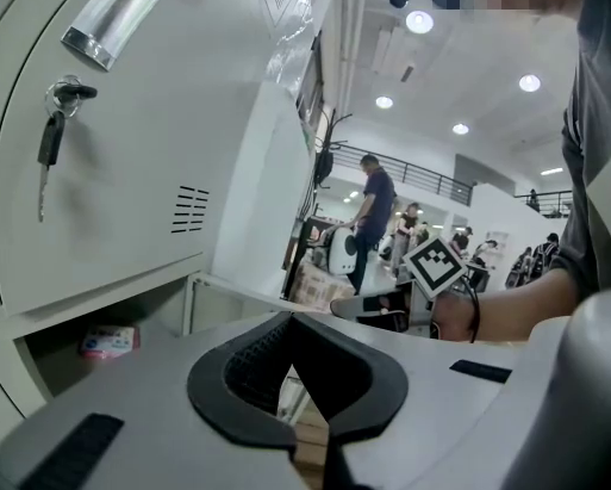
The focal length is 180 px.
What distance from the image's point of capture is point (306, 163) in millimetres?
644

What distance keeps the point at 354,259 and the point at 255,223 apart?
1327mm

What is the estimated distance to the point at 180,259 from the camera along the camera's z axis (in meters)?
0.21

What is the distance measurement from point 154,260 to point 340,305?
0.845ft

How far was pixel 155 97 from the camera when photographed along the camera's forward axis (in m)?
0.09

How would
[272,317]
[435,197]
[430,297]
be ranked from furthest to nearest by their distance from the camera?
[435,197], [430,297], [272,317]

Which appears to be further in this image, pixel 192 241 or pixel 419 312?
pixel 192 241

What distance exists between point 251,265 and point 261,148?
268 millimetres

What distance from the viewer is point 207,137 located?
18.4 centimetres

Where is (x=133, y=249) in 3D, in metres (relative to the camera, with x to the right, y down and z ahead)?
(-0.162, 0.009, 0.129)

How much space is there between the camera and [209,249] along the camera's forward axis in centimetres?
28.3

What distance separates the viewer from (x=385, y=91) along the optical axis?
3.72 m

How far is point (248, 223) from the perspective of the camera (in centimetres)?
32.9

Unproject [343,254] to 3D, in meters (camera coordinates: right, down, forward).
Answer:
(0.315, 0.081, 1.490)

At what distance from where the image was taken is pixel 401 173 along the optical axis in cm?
534.2

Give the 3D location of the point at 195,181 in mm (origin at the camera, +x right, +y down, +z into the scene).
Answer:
(-139, -79, 195)

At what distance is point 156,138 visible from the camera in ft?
0.37

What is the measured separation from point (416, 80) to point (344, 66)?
1.81 meters

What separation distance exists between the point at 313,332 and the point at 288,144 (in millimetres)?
412

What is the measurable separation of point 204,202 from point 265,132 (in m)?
0.17

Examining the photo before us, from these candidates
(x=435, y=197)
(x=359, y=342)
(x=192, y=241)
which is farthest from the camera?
(x=435, y=197)
